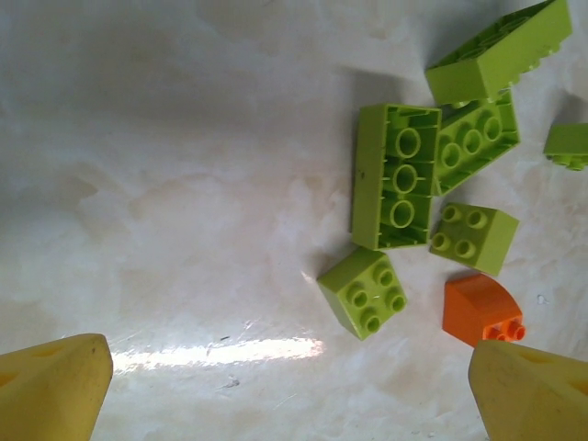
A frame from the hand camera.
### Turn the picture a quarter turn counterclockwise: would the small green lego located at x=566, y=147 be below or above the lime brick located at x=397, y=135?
above

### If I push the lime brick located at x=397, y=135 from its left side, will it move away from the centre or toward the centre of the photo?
away from the centre

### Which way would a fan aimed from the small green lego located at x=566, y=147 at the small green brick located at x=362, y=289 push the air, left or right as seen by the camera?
left

